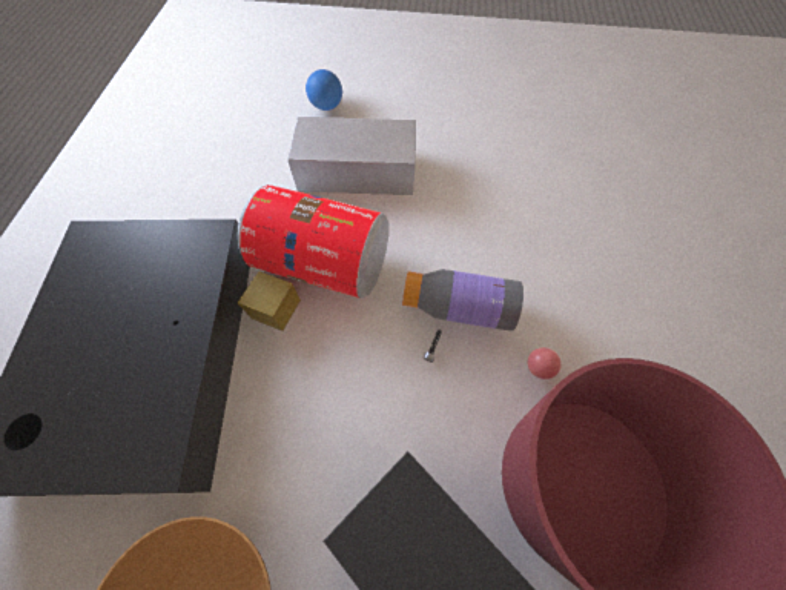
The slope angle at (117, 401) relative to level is 0 deg.
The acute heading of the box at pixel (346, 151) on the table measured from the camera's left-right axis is 2 deg.
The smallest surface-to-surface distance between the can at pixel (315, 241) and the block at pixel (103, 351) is 7 millimeters.
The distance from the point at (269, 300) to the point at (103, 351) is 119 millimeters.
